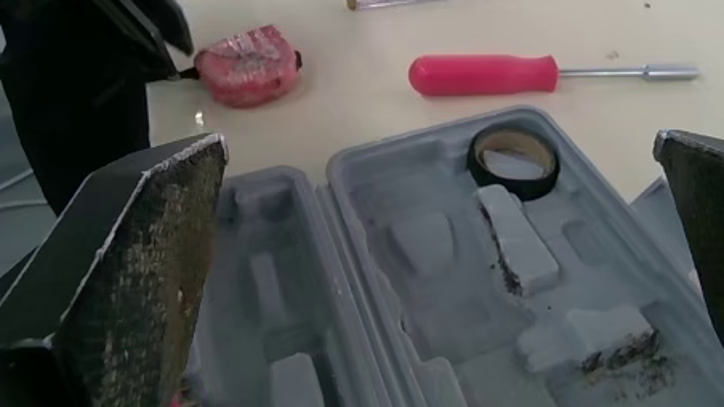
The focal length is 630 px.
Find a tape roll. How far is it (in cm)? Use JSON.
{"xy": [503, 148], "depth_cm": 31.7}
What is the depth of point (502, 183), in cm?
29.1
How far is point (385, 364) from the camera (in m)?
0.219
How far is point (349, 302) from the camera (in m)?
0.239
